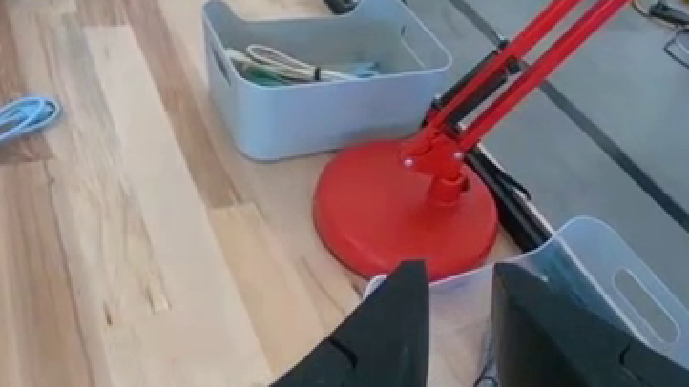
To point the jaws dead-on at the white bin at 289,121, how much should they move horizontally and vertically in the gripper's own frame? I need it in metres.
0.101 metres to the left; 0.074 metres down

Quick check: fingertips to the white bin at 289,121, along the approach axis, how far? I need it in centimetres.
38.8 centimetres

